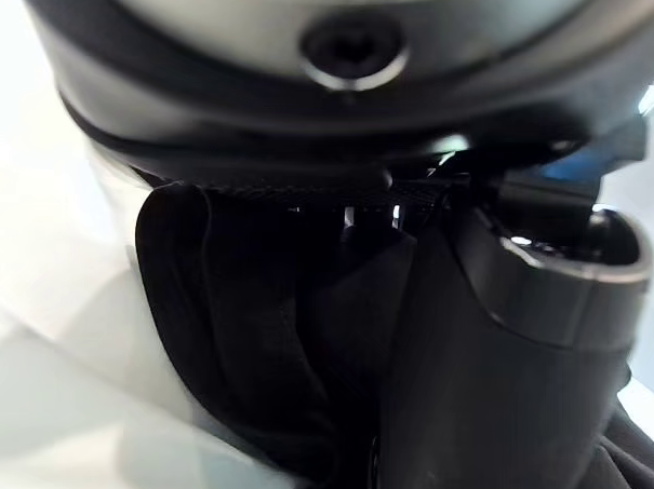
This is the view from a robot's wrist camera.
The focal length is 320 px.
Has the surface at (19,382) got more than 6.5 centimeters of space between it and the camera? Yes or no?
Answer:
Yes
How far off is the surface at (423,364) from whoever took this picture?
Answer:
About 6.0 centimeters
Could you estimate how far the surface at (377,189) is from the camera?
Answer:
About 6.8 centimeters
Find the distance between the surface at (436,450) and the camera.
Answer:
About 5.6 centimeters
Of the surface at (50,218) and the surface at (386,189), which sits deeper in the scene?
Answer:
The surface at (50,218)
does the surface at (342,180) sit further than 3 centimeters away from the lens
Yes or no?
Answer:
Yes
